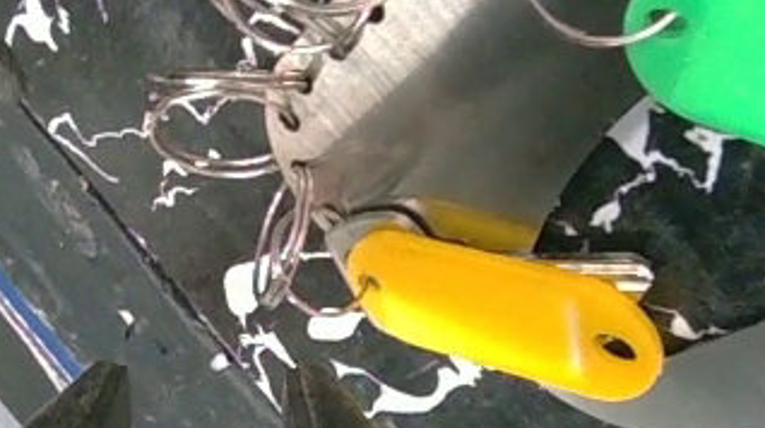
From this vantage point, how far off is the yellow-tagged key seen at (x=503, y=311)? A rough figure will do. Around 15 centimeters
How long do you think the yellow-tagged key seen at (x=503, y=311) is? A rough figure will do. Around 5 centimeters
